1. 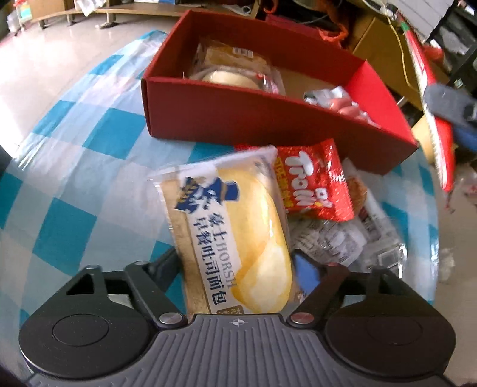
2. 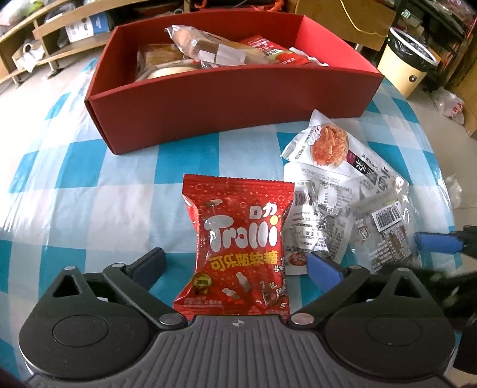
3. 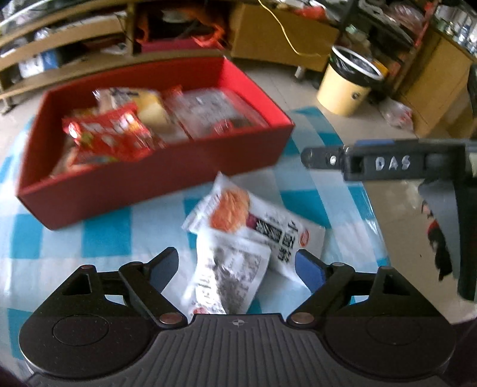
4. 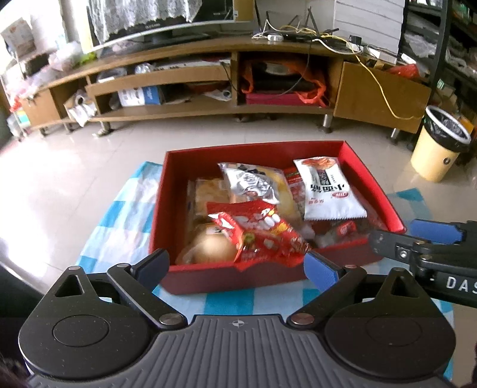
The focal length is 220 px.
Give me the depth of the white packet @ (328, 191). That's 10.2 inches.
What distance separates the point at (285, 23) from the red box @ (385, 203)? I get 42.2 inches.
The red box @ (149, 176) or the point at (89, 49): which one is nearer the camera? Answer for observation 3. Should be the red box @ (149, 176).
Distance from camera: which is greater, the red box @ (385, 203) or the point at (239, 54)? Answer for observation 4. My answer is the point at (239, 54).
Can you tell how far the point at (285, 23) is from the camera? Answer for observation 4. Roughly 32.8 inches.
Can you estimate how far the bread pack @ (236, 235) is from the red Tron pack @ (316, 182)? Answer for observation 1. Roughly 3.7 inches.
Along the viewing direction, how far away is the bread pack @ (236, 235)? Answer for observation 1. It's 5.2 inches away.
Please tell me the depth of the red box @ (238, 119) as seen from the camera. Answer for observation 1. 6.9 inches, roughly.
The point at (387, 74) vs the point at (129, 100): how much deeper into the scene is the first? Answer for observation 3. I'd say 31.5 inches.
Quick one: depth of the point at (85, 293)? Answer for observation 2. Its depth is about 2.5 inches.
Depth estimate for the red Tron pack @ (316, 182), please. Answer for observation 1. Maybe 7.3 inches.
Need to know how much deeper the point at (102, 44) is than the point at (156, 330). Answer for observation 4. Close to 28.5 inches.
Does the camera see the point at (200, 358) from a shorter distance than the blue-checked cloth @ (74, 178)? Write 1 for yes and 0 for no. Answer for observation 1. 1
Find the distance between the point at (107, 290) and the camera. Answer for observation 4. 3.3 inches, roughly.
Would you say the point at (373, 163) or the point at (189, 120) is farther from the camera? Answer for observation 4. Farther: the point at (189, 120)
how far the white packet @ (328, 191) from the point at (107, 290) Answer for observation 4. Around 9.9 inches, point to point.
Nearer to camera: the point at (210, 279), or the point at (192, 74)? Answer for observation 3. That would be the point at (210, 279).
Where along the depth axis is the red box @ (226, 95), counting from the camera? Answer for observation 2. Around 6.5 inches.
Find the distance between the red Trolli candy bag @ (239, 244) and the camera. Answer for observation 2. About 5.5 inches from the camera.
